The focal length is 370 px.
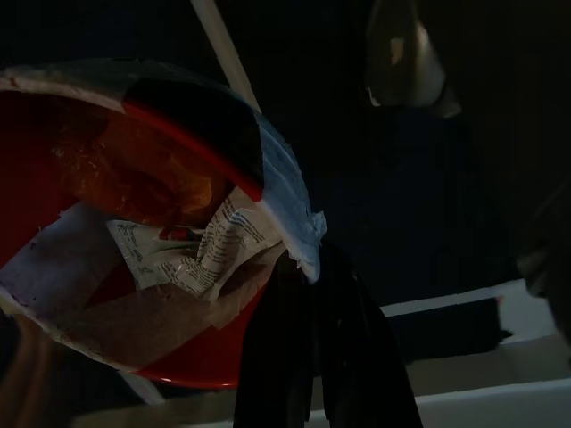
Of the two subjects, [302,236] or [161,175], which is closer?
[302,236]

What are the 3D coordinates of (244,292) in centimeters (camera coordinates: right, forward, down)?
(-1.9, 14.8, 3.2)

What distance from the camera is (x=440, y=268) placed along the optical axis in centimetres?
85.5

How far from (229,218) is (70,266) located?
0.261 ft

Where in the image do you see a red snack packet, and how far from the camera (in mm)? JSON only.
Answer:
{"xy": [134, 232], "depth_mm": 148}

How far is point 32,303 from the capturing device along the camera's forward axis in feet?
0.409

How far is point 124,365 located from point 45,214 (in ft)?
0.213

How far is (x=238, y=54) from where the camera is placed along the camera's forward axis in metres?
0.603

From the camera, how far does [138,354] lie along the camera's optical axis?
13.6 centimetres

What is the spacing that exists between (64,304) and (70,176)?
0.048 meters

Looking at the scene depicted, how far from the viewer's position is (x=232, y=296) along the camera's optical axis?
0.151m

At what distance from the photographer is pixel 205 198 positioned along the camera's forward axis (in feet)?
0.446

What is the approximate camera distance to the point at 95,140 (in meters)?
0.129

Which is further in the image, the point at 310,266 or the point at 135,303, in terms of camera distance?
the point at 135,303

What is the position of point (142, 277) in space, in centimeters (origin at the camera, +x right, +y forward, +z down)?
(-6.3, 15.6, 2.8)

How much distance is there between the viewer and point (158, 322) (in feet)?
0.483
